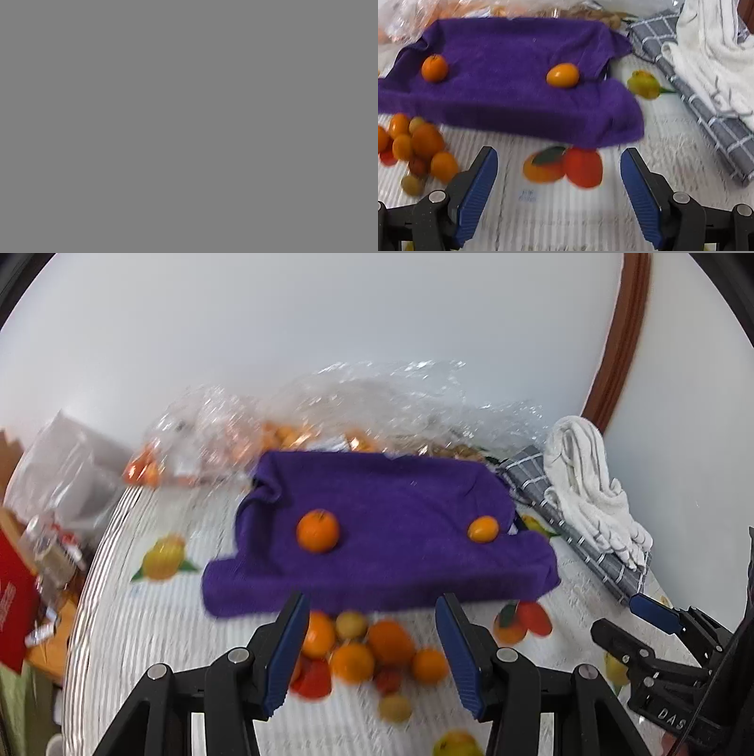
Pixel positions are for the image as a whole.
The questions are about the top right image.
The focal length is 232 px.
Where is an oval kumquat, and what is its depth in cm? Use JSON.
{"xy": [562, 75], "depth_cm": 29.5}
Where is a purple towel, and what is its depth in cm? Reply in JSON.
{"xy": [509, 65], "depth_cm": 34.9}
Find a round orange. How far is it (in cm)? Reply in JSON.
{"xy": [435, 68], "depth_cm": 30.4}
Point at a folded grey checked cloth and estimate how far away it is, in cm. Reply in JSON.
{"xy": [727, 121], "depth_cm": 23.9}
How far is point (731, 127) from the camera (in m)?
0.23
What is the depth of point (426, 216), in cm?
6.0
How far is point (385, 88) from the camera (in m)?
0.27
